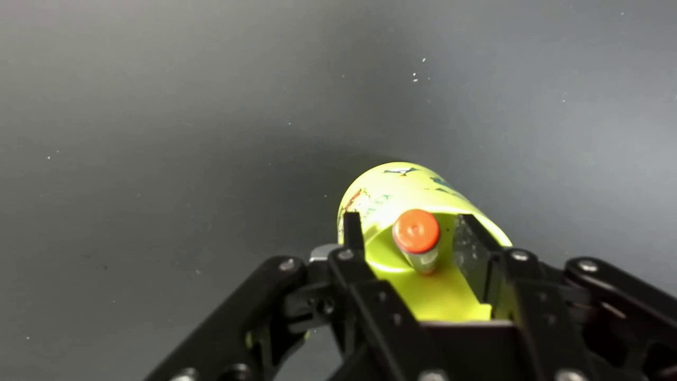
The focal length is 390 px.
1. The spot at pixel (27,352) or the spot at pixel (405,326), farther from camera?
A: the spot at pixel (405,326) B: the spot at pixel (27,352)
B: the spot at pixel (27,352)
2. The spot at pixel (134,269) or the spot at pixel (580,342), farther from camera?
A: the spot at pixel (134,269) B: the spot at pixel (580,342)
A: the spot at pixel (134,269)
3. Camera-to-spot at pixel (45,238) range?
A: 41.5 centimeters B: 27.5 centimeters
B: 27.5 centimeters
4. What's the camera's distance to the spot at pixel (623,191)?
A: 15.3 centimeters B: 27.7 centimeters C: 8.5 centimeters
B: 27.7 centimeters
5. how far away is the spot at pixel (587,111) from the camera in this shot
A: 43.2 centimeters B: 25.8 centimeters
B: 25.8 centimeters
